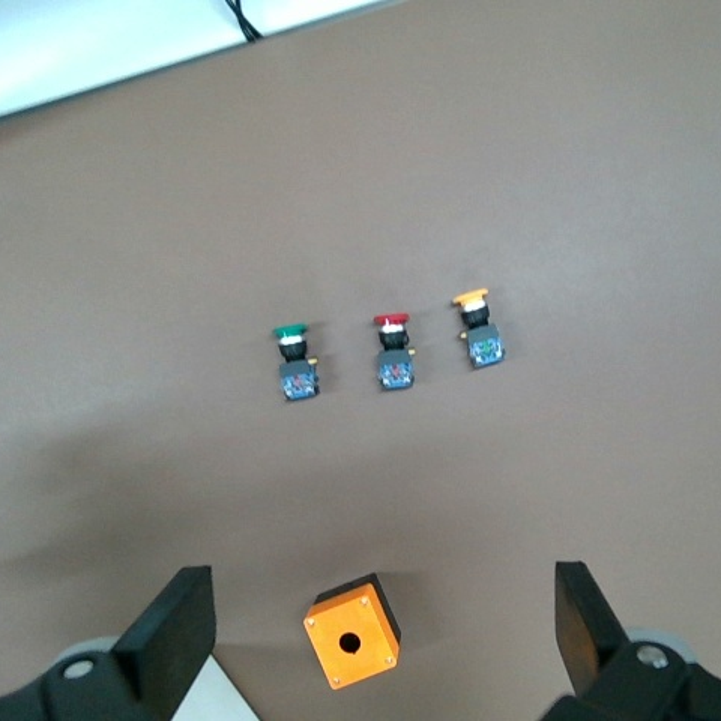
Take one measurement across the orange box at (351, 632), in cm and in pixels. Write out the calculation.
Actual size ≈ 8.5 cm
Endpoints: (314, 648), (393, 615)
Size in pixels = √((393 - 314)² + (648 - 615)²) = 86 px
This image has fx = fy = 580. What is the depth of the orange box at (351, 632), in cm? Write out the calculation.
Distance = focal length · actual size / size in pixels = 580 · 8.5 / 86 = 57.3 cm
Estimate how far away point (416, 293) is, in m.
0.630
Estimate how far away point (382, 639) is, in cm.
57.6
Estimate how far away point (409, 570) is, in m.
0.636
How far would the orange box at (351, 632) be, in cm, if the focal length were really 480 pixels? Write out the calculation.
Distance = focal length · actual size / size in pixels = 480 · 8.5 / 86 = 47.4 cm
